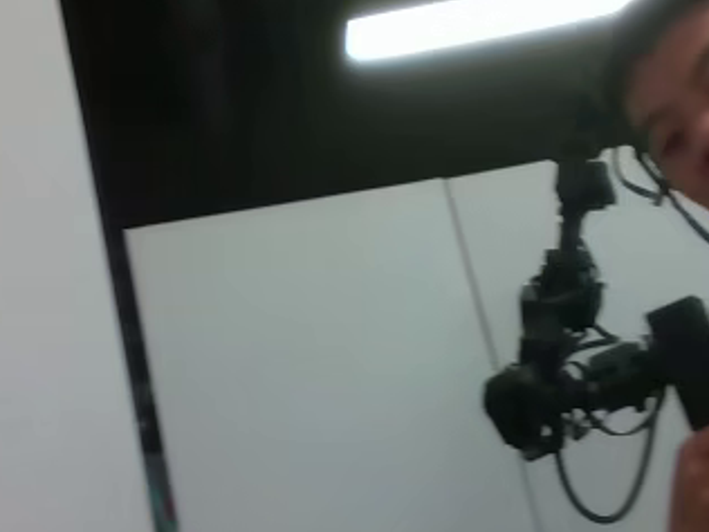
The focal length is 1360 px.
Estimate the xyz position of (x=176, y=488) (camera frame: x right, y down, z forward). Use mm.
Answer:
(-187, 234, 1440)

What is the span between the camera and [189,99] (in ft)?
15.074

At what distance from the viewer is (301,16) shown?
15.030 feet

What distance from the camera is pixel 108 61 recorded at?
14.638 ft

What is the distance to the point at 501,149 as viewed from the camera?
5.045 metres

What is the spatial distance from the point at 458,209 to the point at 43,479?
0.832 m

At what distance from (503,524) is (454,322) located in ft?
0.787

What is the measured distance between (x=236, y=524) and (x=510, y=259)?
0.451 metres

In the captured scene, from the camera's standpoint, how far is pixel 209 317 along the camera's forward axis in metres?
1.523

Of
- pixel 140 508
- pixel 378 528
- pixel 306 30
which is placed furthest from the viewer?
pixel 306 30

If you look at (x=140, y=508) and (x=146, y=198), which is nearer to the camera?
(x=140, y=508)

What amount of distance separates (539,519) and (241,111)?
3585mm

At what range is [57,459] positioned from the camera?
895 mm

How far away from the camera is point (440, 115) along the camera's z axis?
5063 millimetres

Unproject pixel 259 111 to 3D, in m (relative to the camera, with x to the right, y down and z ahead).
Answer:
(-0.342, -0.557, 4.957)

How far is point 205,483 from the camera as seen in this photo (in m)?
1.444

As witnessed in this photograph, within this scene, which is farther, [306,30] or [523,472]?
[306,30]

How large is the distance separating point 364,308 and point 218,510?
0.936 feet

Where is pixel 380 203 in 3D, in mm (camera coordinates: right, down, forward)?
(30, -74, 1615)

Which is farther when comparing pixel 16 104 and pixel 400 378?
pixel 400 378

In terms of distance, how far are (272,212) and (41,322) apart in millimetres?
673

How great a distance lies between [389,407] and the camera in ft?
4.938

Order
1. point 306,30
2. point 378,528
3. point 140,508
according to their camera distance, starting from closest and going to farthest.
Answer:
point 140,508 < point 378,528 < point 306,30
